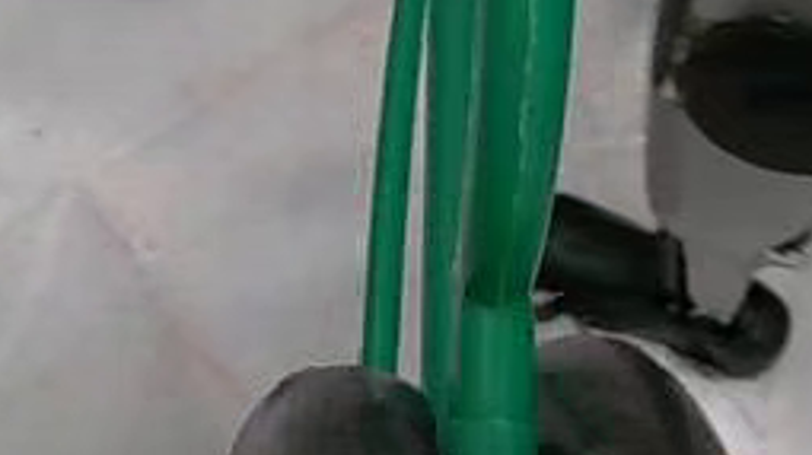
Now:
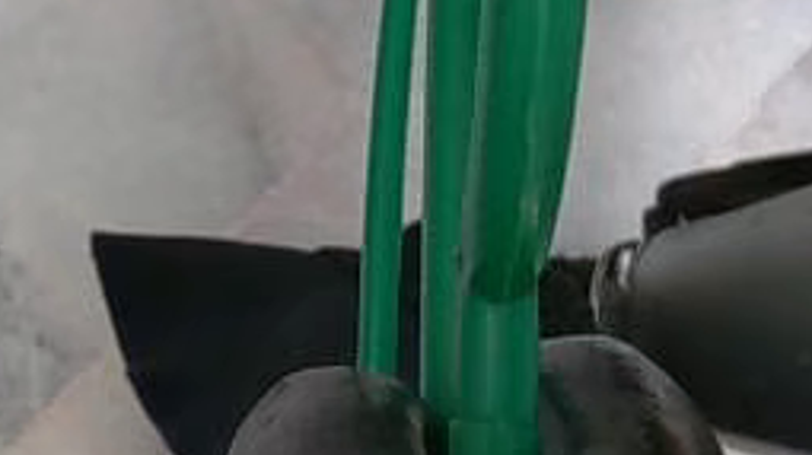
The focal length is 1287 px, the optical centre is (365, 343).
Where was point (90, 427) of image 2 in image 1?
out of view
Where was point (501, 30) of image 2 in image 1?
on the gripper
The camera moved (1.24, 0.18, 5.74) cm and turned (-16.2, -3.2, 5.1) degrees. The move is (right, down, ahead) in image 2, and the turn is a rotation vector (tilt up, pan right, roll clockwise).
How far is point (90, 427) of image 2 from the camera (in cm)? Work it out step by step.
Match in image 1: out of view, so can't triangulate
Depth by eye ≈ 71.9 cm
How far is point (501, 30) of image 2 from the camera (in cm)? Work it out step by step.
Match in image 1: it moves with the camera, so can't triangulate
Depth by eye ≈ 6.8 cm
